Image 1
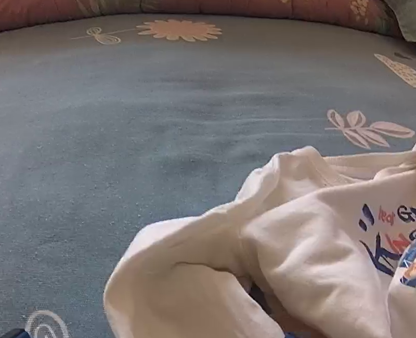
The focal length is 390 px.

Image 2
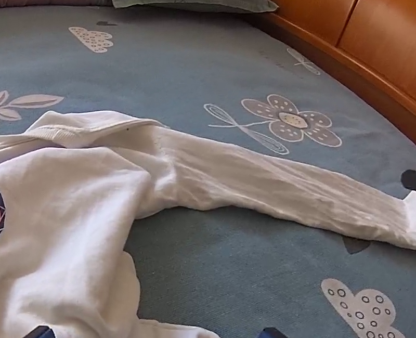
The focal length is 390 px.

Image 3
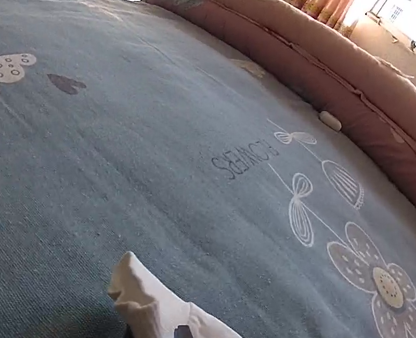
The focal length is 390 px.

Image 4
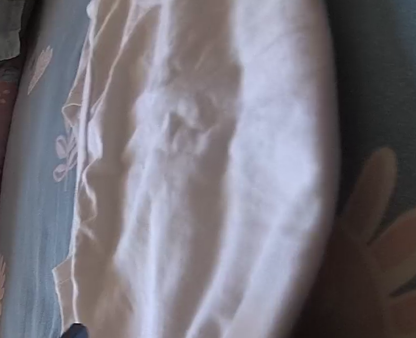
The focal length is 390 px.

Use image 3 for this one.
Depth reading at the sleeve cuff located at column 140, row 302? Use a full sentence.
Looking through the camera, the sleeve cuff located at column 140, row 302 is about 14.5 centimeters away.

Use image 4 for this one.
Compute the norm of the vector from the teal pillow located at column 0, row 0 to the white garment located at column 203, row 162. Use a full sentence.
The Euclidean distance from the teal pillow located at column 0, row 0 to the white garment located at column 203, row 162 measures 78.4 centimeters.

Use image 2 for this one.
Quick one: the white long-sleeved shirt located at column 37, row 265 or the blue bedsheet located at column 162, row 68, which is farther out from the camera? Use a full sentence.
Measured from the camera, the farther of the blue bedsheet located at column 162, row 68 and the white long-sleeved shirt located at column 37, row 265 is the blue bedsheet.

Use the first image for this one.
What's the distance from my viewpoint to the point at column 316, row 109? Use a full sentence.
The depth of the point at column 316, row 109 is 45.2 centimeters.

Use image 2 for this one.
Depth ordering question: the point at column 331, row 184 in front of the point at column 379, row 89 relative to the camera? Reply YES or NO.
YES

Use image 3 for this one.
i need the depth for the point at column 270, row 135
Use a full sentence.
In camera coordinates, the point at column 270, row 135 has a depth of 51.8 centimeters.

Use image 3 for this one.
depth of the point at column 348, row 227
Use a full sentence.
The estimated depth of the point at column 348, row 227 from the camera is 43.9 centimeters.

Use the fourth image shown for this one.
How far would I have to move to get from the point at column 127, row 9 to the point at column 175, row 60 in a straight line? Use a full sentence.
The vector from the point at column 127, row 9 to the point at column 175, row 60 has a length of 11.2 centimeters.

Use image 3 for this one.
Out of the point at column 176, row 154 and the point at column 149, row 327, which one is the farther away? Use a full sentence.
Comparing how far the point at column 176, row 154 and the point at column 149, row 327 are from the camera, the farther is the point at column 176, row 154.

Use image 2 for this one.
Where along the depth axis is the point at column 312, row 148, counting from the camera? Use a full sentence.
Relative to the camera, the point at column 312, row 148 sits at a depth of 54.1 centimeters.

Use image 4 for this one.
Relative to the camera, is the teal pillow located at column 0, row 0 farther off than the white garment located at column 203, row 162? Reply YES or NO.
YES

